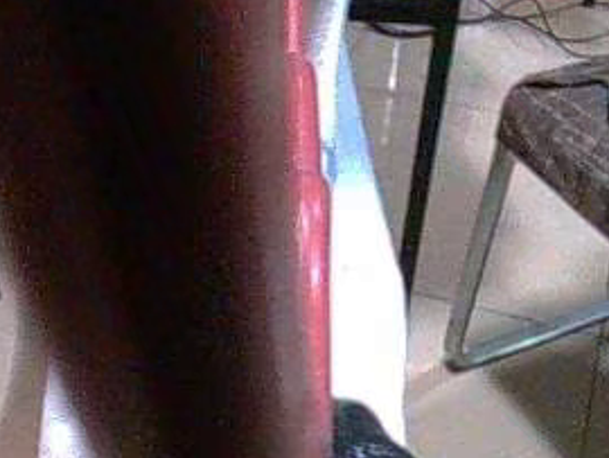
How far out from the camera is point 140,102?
0.066 m

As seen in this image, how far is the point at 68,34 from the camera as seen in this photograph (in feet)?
0.203

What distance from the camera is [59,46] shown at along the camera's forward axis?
6.2 cm

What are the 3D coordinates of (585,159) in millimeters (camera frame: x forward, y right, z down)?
(904, 265, -63)

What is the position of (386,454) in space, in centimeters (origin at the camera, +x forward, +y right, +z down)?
(7.7, 0.7, 1.9)

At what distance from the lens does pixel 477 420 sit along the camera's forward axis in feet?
3.663

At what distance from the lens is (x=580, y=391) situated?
1.168m

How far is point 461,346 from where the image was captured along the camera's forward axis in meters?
1.162

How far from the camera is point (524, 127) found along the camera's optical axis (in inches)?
37.66

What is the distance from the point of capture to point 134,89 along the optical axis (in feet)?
0.213

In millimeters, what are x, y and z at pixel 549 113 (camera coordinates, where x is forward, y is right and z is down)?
(945, 241, -110)

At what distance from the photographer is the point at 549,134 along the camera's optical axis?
0.935 meters

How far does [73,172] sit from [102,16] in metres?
0.012
